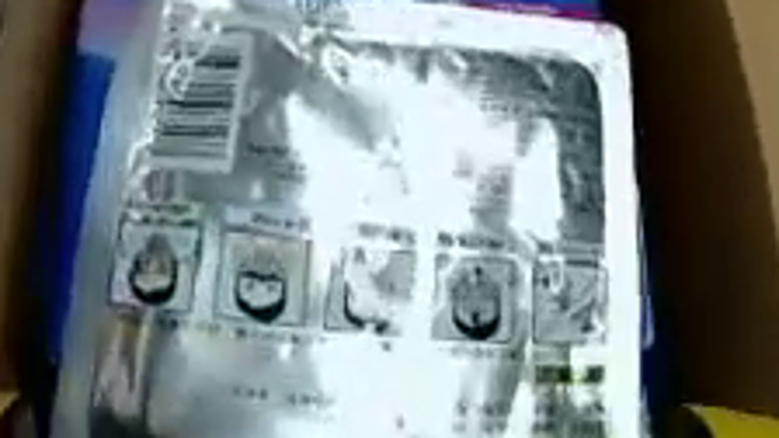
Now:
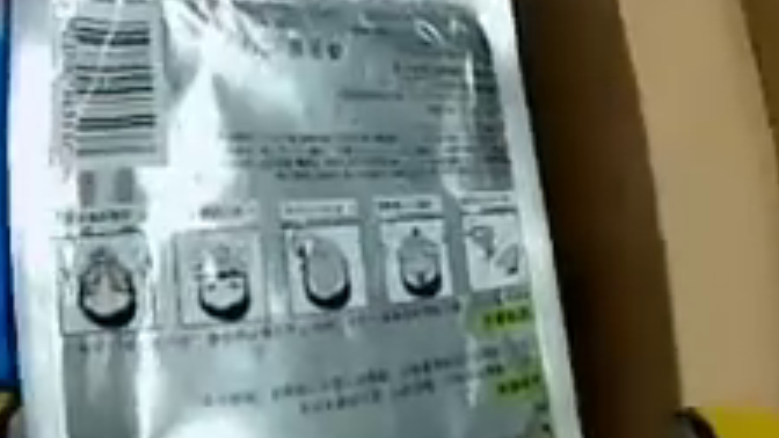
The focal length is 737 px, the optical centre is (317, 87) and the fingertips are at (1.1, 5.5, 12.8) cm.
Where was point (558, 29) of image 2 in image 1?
[674, 11]
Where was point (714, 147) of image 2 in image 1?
out of view
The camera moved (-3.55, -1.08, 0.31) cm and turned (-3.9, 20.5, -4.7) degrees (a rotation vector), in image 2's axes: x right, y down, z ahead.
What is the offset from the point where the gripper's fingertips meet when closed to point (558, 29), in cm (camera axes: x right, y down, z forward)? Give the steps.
Match in image 1: (674, 11)
Lens distortion: too large to triangulate
Estimated depth ≈ 17.9 cm
Right of the camera ≈ 6.1 cm
Down from the camera ≈ -1.5 cm
Offset = (right, down, depth) - fingertips = (6.1, -1.5, 17.9) - (1.1, 5.5, 12.8) = (5.0, -7.0, 5.1) cm
If I closed now, would that point be between the fingertips? no
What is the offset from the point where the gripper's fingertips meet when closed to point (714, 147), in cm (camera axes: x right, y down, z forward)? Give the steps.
Match in image 1: out of view, so can't triangulate
Estimated depth ≈ 19.1 cm
Right of the camera ≈ 11.5 cm
Down from the camera ≈ 1.7 cm
Offset = (right, down, depth) - fingertips = (11.5, 1.7, 19.1) - (1.1, 5.5, 12.8) = (10.4, -3.8, 6.3) cm
If I closed now, would that point be between the fingertips? no
